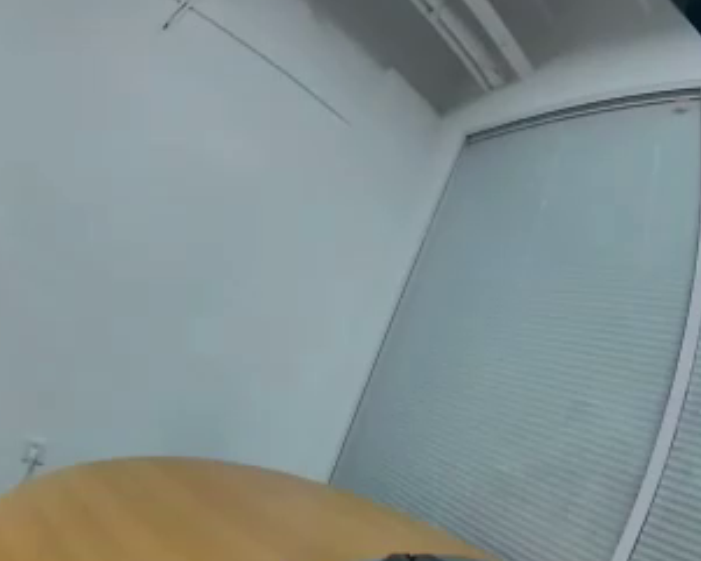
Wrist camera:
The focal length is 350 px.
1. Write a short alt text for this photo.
A tilted view of a room with a plain pale wall, a rounded wooden tabletop and large panels with fine horizontal lines.
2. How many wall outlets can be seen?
One wall outlet can be seen.
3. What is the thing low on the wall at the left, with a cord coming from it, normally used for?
It is a wall outlet, normally used for plugging in cords.
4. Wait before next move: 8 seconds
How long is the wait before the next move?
8 seconds
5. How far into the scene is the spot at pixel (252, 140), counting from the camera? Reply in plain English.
Roughly 5.1ft from the viewpoint.
